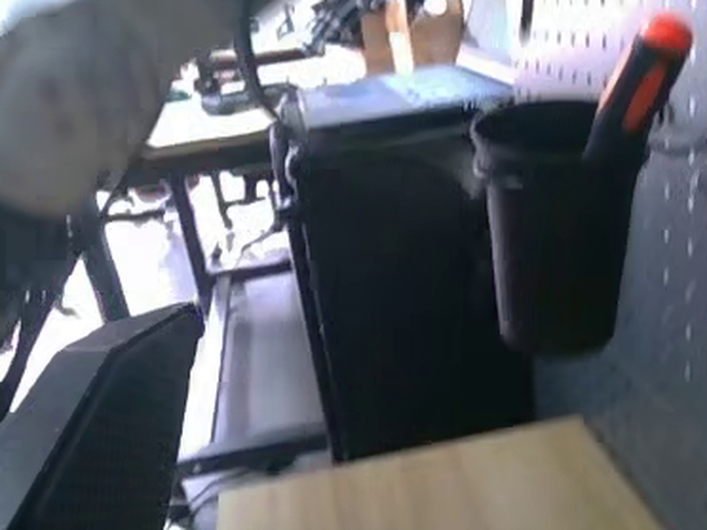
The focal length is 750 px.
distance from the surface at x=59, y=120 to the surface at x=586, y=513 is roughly 41 centimetres
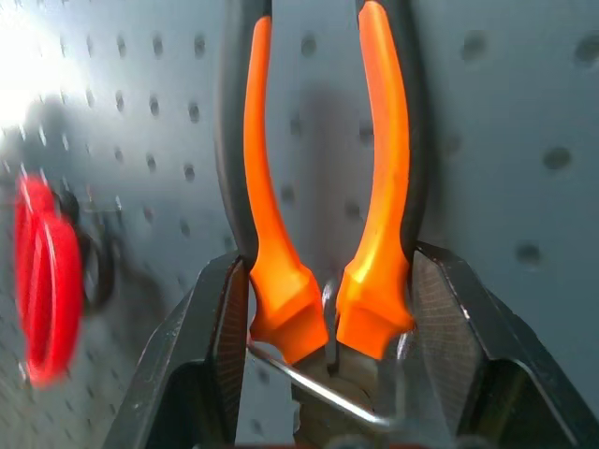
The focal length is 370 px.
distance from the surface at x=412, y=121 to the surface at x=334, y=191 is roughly 4 centimetres
